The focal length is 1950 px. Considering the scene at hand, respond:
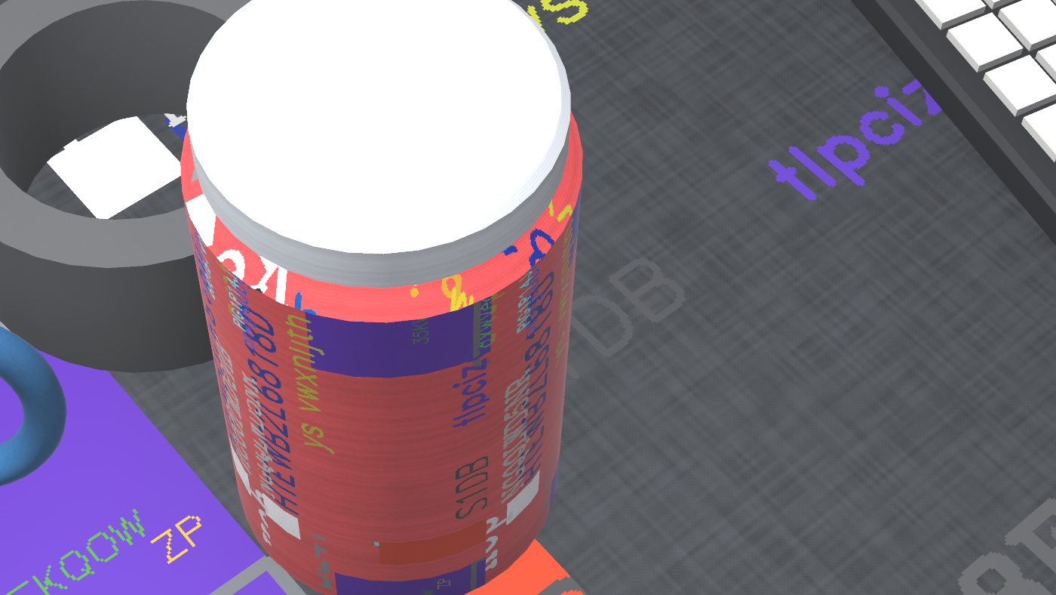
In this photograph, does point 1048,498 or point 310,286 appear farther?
point 1048,498

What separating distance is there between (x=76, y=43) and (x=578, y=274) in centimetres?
15.4

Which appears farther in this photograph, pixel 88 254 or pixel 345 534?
pixel 88 254

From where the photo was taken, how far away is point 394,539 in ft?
1.483

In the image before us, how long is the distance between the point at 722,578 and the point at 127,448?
0.520 feet

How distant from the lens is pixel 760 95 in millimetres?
589

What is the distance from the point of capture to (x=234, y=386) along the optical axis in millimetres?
429

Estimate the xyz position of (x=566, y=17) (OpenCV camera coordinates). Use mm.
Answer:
(12, -86, 605)

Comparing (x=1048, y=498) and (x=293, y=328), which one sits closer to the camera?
(x=293, y=328)

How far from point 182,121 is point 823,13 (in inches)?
7.87

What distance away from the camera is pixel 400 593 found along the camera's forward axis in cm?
47.5

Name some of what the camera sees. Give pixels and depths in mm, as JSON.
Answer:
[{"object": "jar", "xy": [387, 281], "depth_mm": 374}]

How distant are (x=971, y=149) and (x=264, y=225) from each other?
27.9cm

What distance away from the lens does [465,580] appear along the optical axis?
47.8 cm

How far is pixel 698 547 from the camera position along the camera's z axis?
50.0 cm

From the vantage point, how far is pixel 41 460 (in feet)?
1.544

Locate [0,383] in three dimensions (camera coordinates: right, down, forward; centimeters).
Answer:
(-14.1, 2.3, 52.2)

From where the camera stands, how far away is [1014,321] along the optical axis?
0.544 meters
